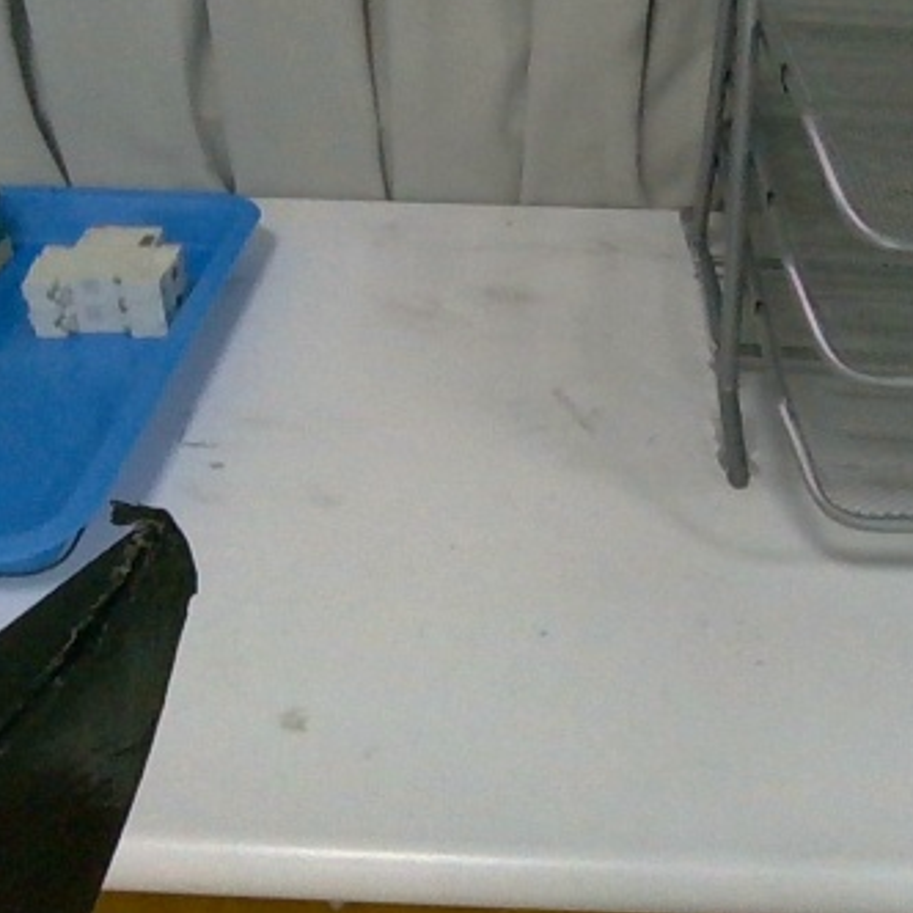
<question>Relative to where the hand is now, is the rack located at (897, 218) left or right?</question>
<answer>Right</answer>
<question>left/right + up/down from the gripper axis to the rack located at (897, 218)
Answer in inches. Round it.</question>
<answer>Right by 5 in and down by 4 in</answer>
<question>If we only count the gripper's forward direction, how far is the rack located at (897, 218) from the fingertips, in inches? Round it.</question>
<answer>~11 in</answer>
